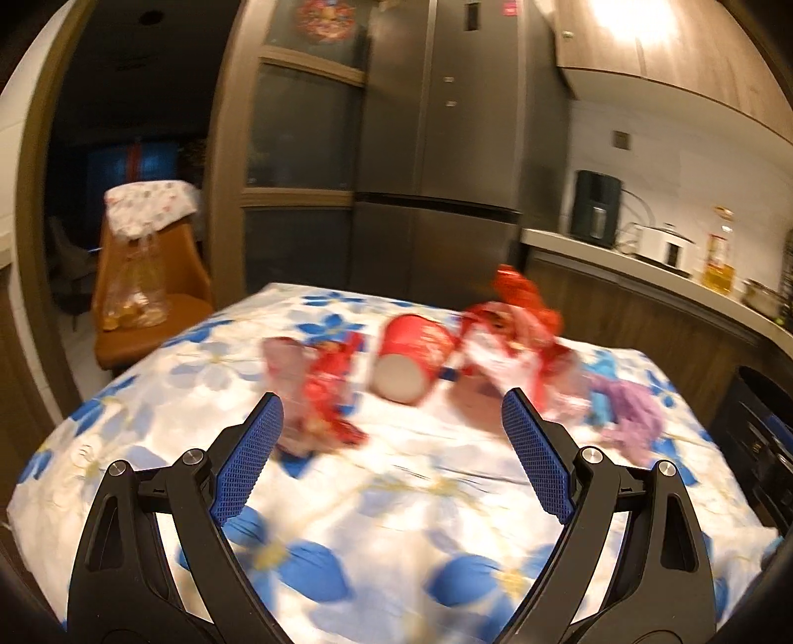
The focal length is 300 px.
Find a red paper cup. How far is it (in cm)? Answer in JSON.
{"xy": [414, 349], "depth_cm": 26.4}
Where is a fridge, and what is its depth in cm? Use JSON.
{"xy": [466, 122], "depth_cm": 79.7}
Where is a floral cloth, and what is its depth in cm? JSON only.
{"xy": [422, 533], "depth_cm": 14.5}
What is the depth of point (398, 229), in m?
1.097
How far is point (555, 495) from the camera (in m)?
0.063
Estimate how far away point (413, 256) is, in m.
1.075
